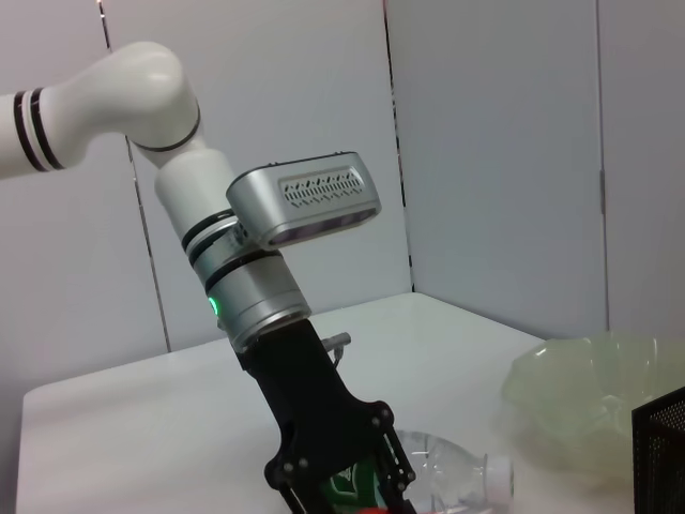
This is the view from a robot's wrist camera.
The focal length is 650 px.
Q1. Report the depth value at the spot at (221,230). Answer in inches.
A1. About 17 inches.

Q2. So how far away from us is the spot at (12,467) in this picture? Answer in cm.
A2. About 88 centimeters.

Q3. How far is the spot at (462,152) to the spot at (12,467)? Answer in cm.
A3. About 74 centimeters.

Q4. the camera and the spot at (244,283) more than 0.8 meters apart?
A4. No.

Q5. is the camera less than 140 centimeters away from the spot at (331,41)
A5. Yes.

